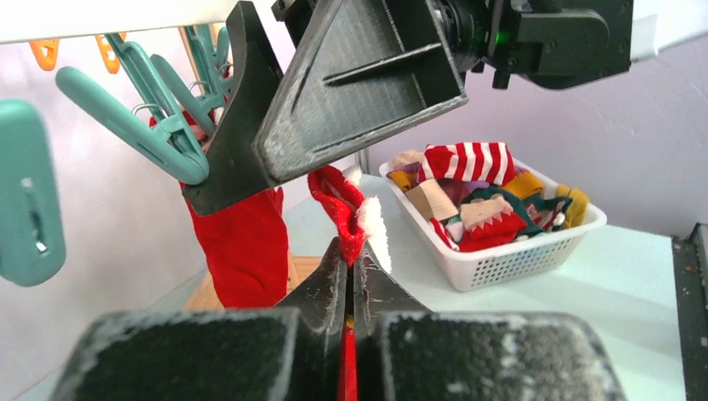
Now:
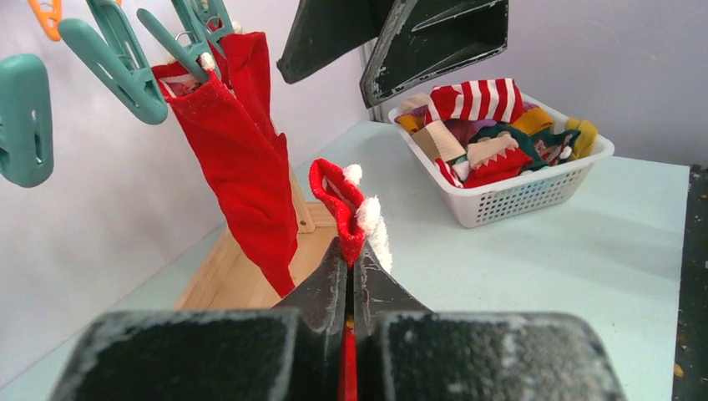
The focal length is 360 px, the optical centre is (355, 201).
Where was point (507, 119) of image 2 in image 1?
[499, 182]
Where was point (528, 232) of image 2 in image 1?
[522, 299]
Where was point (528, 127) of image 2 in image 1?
[519, 191]
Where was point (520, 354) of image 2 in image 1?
on the gripper
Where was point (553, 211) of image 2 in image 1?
[546, 277]
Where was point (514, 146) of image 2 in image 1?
[509, 210]
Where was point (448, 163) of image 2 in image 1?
[442, 222]
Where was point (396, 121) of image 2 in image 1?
[388, 176]
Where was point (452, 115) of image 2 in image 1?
[446, 175]
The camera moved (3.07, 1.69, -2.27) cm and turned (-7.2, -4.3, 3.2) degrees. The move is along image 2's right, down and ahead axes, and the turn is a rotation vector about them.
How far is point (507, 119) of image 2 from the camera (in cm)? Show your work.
In image 1: (499, 182)
Lens distortion: small
With the camera's turn undone = (499, 182) rotated by (7.2, 4.3, -3.2) degrees = (531, 125)
Parallax in x = 531 − 507 = 24 px
Pixels from centre = 531 − 355 = 176 px
Depth = (focal length × move right − pixels from centre × move ahead) ÷ parallax = (360 × 3.07 − 176 × (-2.27)) ÷ 24 = (1105.2 − (-399.52)) ÷ 24 = 1504.72 ÷ 24 = 62.7 cm
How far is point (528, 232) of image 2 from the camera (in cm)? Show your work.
In image 1: (522, 299)
Lens distortion: small
With the camera's turn undone = (522, 299) rotated by (7.2, 4.3, -3.2) degrees = (556, 244)
Parallax in x = 556 − 528 = 28 px
Pixels from centre = 556 − 355 = 201 px
Depth = (focal length × move right − pixels from centre × move ahead) ÷ parallax = (360 × 3.07 − 201 × (-2.27)) ÷ 28 = (1105.2 − (-456.27)) ÷ 28 = 1561.47 ÷ 28 = 55.8 cm
